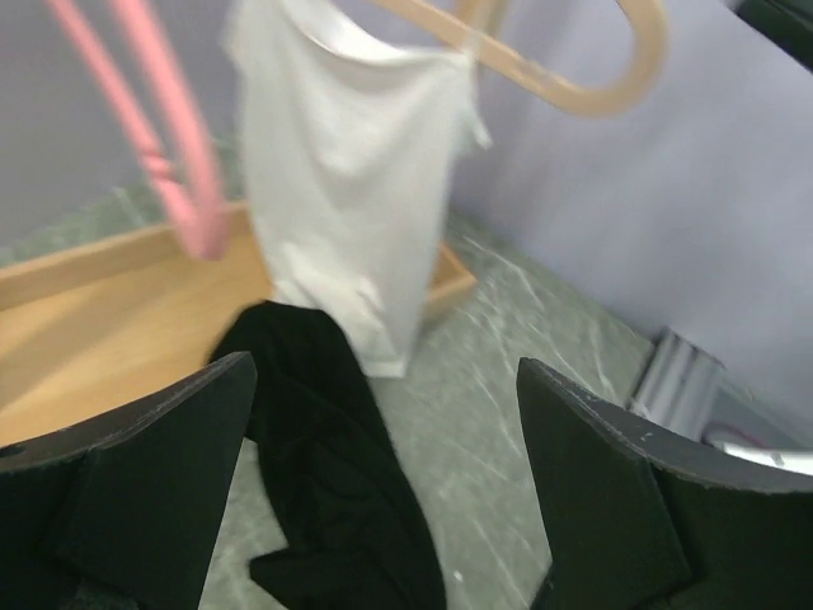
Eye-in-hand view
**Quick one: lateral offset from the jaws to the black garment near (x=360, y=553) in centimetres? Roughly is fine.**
Best guess: 4 centimeters to the left.

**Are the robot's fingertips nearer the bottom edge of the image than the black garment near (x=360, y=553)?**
No.

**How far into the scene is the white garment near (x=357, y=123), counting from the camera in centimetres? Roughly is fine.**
Roughly 43 centimeters.

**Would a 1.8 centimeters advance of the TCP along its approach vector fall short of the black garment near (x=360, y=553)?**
yes

